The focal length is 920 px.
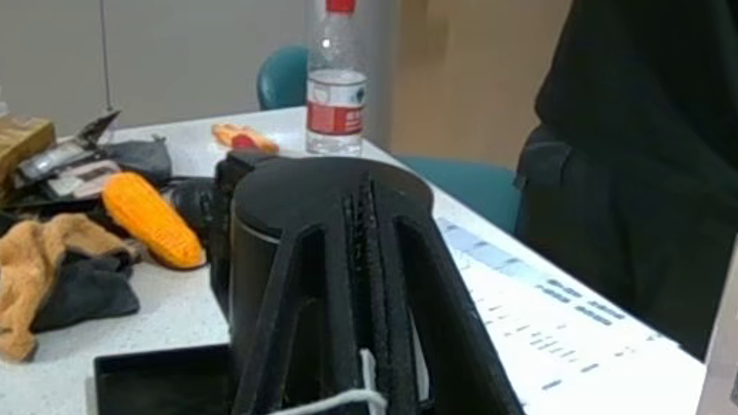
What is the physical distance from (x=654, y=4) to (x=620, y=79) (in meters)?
0.075

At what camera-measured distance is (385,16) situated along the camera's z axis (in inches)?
103.04

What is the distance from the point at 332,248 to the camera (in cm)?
11.5

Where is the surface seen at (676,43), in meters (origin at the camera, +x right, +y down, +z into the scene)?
(0.280, -0.151, 0.884)

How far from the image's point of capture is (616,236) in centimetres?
96.4

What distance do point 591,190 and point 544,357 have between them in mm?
282

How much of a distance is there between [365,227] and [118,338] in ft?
2.197

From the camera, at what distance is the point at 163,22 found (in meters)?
2.122

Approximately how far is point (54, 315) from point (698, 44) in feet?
2.022

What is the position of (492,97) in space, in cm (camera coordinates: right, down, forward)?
(35.2, -32.0, 274.6)

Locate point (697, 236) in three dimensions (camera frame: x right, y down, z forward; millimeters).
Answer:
(309, 27, 902)

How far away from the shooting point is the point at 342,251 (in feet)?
0.374

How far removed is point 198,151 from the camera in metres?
1.126

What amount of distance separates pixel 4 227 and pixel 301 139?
41.7 cm

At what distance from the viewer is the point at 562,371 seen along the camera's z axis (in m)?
0.718

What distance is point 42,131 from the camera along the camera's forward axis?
985 mm

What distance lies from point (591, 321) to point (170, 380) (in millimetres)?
352

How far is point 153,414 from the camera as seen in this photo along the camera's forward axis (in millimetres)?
651
